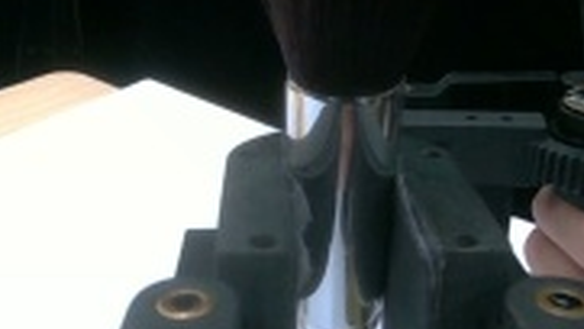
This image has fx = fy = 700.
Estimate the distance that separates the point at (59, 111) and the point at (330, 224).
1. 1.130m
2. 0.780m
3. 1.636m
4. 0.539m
4
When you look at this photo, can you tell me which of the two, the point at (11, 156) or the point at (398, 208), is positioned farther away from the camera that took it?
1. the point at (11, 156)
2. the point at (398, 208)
1
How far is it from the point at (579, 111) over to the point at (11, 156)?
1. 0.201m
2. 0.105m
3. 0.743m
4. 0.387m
4
